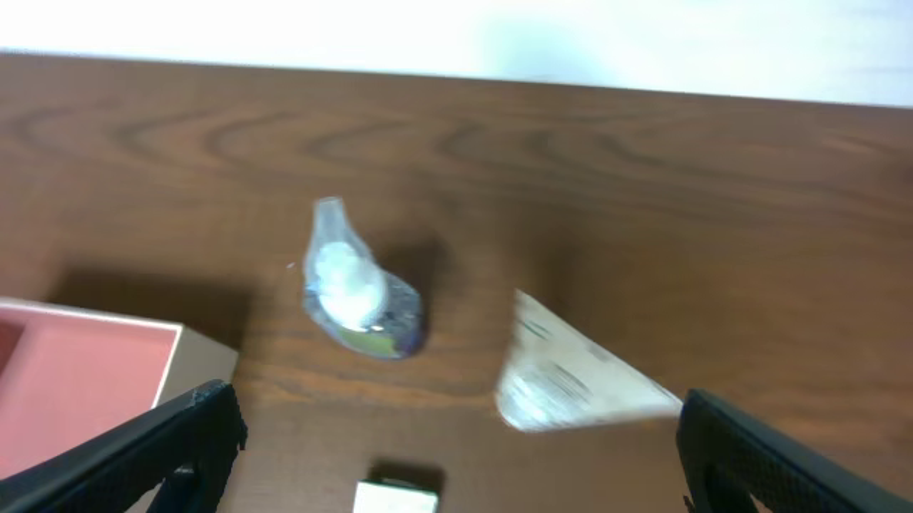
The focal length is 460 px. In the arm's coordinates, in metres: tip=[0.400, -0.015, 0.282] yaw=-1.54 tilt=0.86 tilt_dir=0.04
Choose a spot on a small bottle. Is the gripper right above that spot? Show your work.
Small bottle: pixel (363, 304)
Spot straight below the gripper: (454, 457)
Offset right in the image ≈ -0.055 m
Offset up in the image ≈ 0.082 m
Image right, in the arm's axes = (cos(yaw), sin(yaw)) = (cos(-1.54), sin(-1.54)) = (0.031, -1.000)
Image up, in the arm's axes = (-sin(yaw), cos(yaw)) = (1.000, 0.031)
Move = offset right * image right + offset up * image up = -0.055 * (0.031, -1.000) + 0.082 * (1.000, 0.031) = (0.080, 0.058) m
New position = tip + move = (0.400, -0.015) + (0.080, 0.058) = (0.480, 0.043) m
Length of the move = sqrt(0.080^2 + 0.058^2) = 0.099 m
Lined up (within 0.02 m)? 0.099 >= 0.02, so no
